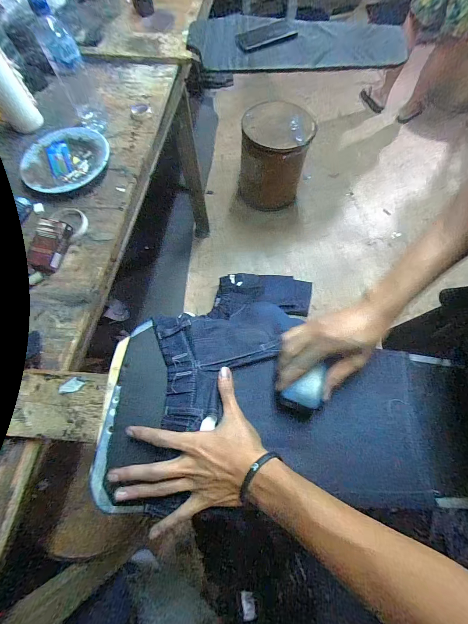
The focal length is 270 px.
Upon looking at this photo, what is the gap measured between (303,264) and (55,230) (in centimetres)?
121.9

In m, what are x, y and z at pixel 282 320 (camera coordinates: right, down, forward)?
(0.238, 0.040, 1.346)

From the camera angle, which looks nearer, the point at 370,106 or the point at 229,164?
the point at 229,164

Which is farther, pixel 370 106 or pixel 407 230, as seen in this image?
pixel 370 106

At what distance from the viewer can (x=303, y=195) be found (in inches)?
67.38

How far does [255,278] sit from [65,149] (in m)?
0.975

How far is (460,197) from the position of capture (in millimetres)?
1665

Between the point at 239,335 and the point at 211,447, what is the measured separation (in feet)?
0.527

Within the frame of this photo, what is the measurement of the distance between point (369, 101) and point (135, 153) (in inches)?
84.95

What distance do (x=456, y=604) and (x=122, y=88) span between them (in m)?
1.108

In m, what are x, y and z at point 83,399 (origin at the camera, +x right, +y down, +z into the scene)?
(-0.223, 0.129, 0.405)

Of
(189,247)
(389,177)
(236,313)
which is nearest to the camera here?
(236,313)

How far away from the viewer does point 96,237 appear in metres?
0.560

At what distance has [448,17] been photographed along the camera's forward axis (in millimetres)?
1405

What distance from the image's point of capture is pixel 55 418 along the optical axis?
395mm

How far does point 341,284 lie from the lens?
143.2 centimetres

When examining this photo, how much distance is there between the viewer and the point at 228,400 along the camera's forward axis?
365 mm

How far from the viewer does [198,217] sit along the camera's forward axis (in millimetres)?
1493

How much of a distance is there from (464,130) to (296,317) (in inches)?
75.42

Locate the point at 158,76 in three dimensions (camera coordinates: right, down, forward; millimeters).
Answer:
(-214, -671, 780)

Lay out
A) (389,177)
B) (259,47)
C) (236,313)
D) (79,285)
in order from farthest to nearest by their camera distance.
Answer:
(389,177), (236,313), (259,47), (79,285)

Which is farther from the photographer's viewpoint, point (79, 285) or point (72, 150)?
point (72, 150)

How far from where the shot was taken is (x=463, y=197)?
1.658 metres
